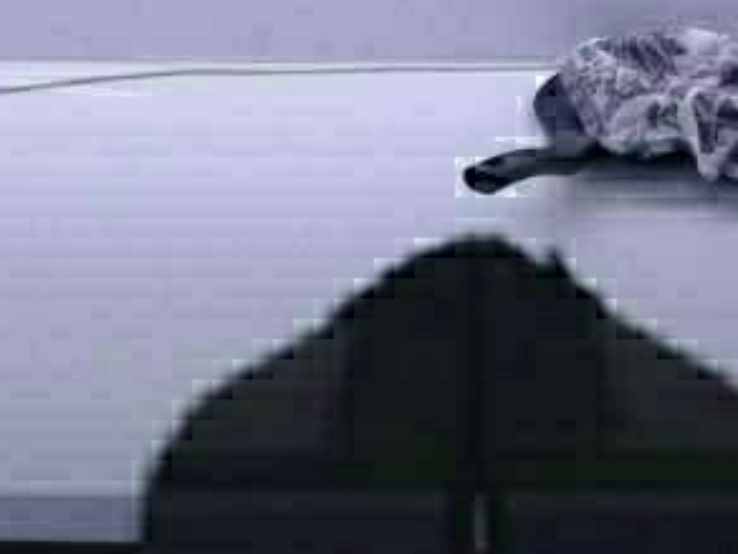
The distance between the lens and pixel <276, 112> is 4 ft.
